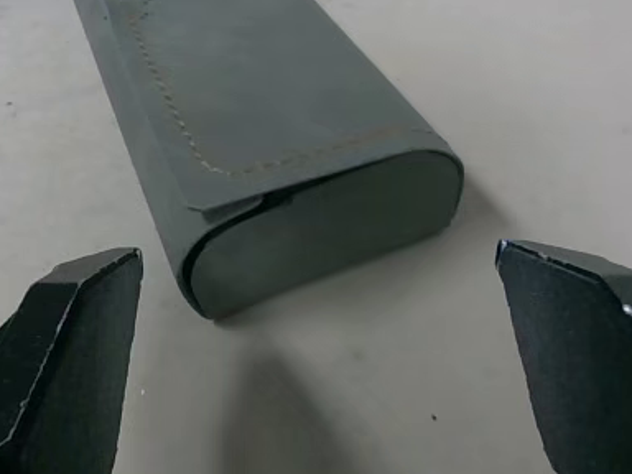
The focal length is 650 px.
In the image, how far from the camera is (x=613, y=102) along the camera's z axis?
0.159 m

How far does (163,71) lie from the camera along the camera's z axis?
12.4cm

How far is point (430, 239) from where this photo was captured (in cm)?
13.5

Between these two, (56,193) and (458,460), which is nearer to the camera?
(458,460)

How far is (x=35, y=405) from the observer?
61mm

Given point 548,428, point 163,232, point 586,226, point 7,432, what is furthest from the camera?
point 586,226

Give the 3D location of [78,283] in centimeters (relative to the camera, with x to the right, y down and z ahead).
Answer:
(-2.9, 0.6, 7.7)

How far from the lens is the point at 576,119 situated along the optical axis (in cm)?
15.5

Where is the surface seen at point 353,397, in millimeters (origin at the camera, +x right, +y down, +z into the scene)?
(6, 27, 115)

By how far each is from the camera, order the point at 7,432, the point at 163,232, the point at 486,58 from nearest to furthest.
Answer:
the point at 7,432, the point at 163,232, the point at 486,58

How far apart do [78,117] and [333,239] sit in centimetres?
8.3

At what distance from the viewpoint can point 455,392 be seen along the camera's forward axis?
0.115m

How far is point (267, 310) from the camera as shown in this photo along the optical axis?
0.125 meters

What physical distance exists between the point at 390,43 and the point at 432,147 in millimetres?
72

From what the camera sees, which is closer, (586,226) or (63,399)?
(63,399)

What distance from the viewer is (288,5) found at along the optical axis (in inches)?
5.62

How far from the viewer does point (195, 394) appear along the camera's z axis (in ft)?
0.376

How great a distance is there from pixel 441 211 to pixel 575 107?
5.4 cm

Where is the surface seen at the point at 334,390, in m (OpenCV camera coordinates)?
(0.003, 0.027, 0.115)

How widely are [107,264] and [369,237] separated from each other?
5.2 centimetres

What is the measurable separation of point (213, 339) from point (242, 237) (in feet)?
0.082

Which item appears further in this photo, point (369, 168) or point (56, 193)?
point (56, 193)

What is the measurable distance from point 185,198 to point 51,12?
12.8cm
